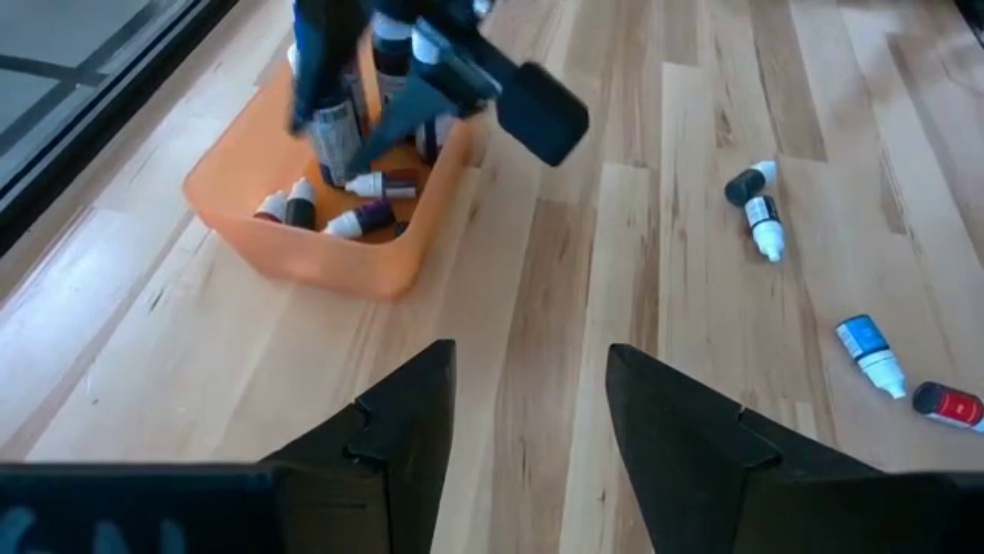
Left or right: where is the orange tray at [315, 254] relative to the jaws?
Left.

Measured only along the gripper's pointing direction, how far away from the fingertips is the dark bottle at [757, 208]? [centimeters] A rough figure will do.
Approximately 24 cm.

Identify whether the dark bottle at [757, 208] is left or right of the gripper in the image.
Right.

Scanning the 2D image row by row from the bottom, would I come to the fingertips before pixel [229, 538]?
No.

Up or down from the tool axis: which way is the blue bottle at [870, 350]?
Down.

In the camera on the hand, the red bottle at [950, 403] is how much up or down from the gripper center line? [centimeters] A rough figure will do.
10 cm down.

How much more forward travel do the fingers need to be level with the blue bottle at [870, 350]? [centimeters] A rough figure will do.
Approximately 16 cm.

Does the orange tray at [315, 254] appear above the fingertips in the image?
Yes.

